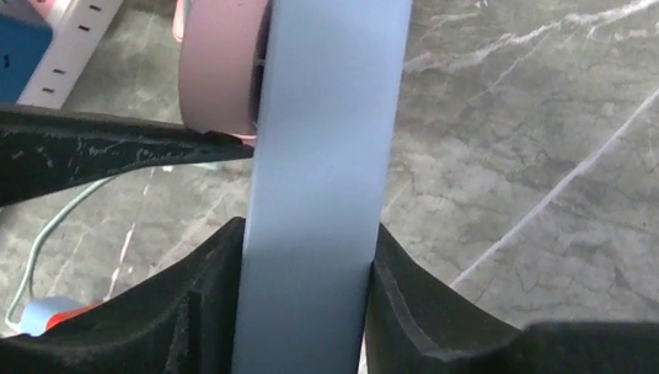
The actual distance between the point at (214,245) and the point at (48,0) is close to 232mm.
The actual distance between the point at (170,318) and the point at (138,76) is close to 240mm.
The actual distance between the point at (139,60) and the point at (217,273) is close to 221mm.
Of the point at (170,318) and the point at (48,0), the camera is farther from the point at (48,0).
